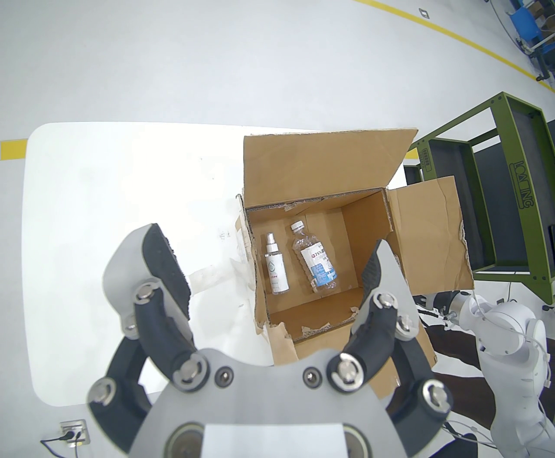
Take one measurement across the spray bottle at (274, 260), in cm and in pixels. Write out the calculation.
Physical size ~ 14.0 cm
Endpoints: (269, 233), (281, 293)
Size in pixels = sqrt((281 - 269)**2 + (293 - 233)**2) = 61 px
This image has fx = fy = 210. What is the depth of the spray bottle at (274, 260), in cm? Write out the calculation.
Depth = focal length * physical size / size in pixels = 210 * 14.0 / 61 = 48.2 cm
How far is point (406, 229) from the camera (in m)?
0.418
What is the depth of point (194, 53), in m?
1.164
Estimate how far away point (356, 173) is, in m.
0.368
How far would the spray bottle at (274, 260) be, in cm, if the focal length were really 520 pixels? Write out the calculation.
Depth = focal length * physical size / size in pixels = 520 * 14.0 / 61 = 119.3 cm
